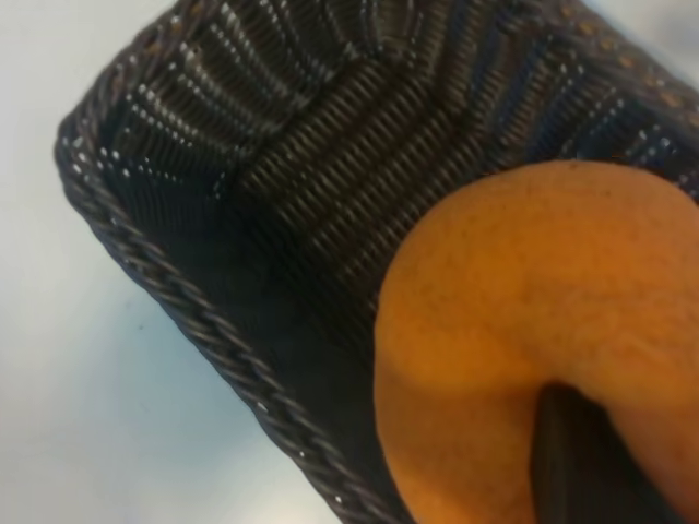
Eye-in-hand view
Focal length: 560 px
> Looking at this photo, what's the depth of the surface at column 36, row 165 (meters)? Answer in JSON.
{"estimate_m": 0.309}
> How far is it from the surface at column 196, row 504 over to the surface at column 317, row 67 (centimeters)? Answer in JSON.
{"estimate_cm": 23.1}
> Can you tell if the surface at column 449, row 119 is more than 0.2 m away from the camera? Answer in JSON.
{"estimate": true}
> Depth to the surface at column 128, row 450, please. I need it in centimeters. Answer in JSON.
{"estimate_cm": 28.3}
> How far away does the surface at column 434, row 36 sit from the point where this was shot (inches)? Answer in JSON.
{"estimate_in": 11.3}
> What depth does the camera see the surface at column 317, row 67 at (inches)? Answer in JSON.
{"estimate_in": 11.7}
